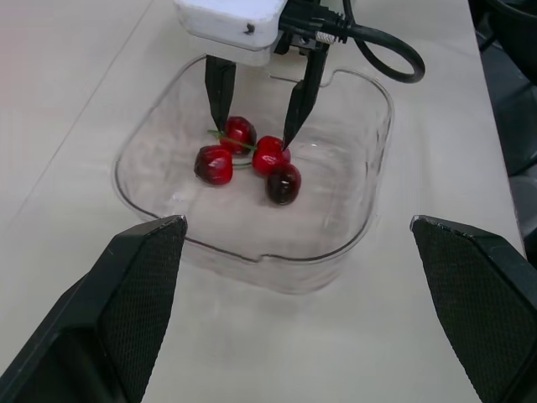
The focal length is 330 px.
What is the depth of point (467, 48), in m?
0.36
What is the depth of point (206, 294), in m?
0.22
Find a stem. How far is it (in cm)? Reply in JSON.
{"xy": [219, 134], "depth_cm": 27.8}
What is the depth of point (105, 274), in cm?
6.3
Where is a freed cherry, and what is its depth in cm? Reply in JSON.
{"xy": [269, 154], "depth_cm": 26.1}
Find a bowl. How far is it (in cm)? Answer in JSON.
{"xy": [289, 249], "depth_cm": 24.1}
